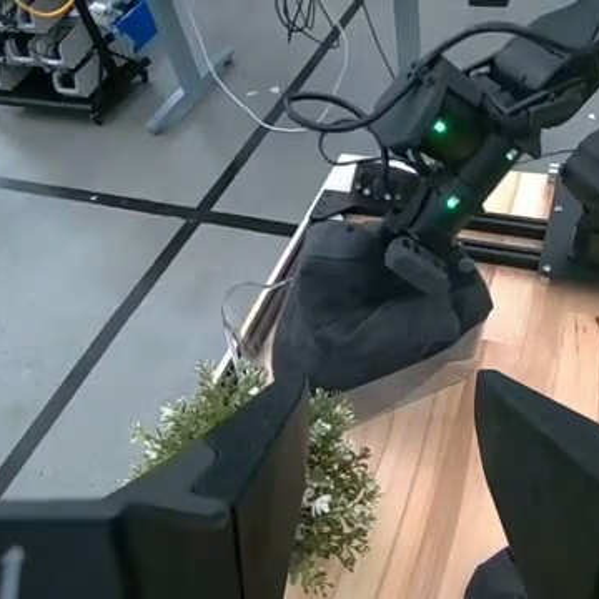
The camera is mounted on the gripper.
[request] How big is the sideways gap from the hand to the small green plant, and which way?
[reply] left by 12 millimetres
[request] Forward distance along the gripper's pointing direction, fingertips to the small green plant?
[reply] approximately 222 millimetres
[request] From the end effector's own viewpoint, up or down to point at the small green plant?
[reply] down
